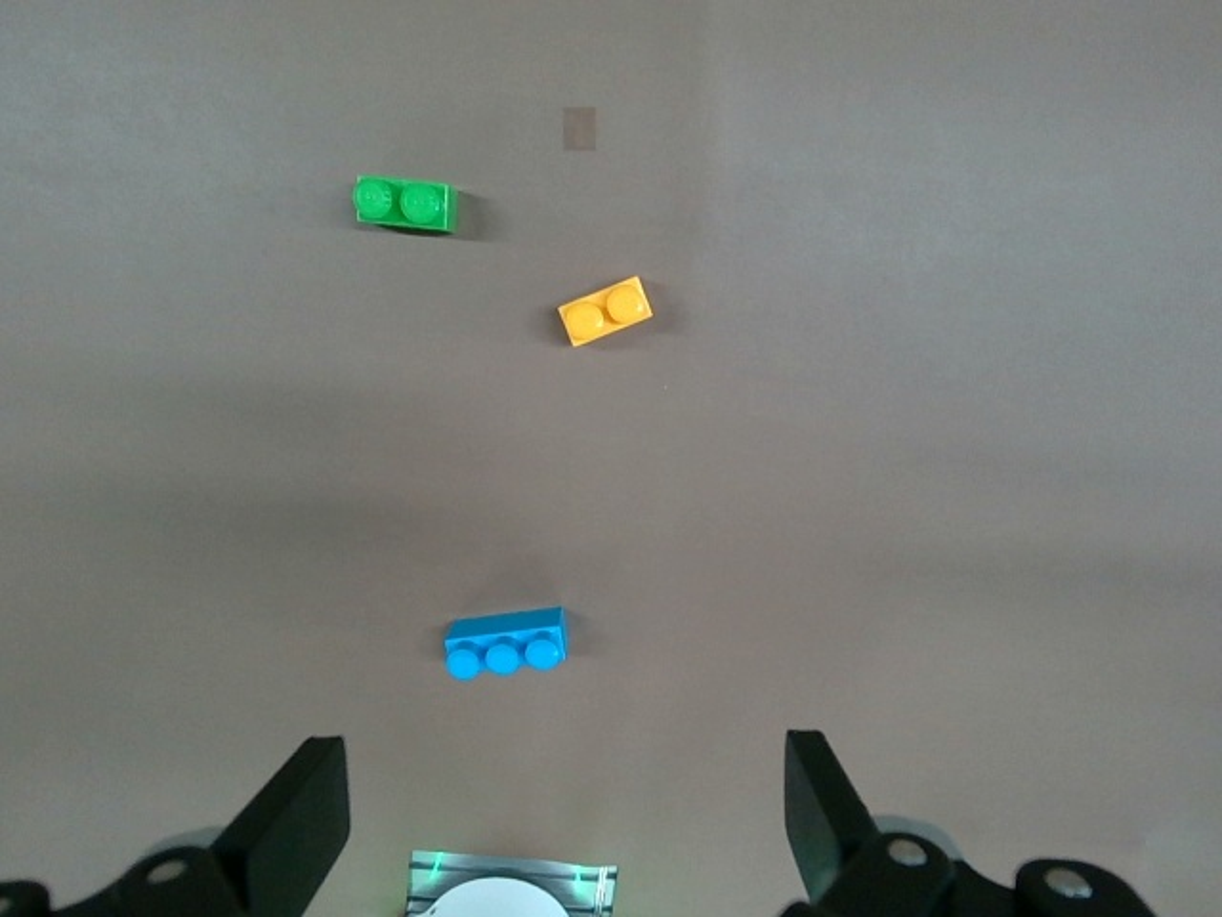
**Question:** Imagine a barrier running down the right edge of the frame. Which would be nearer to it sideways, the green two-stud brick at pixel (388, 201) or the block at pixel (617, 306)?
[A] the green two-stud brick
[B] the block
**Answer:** B

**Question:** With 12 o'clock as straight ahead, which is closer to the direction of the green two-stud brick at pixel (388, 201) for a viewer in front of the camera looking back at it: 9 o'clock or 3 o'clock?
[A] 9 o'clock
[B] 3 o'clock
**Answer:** B

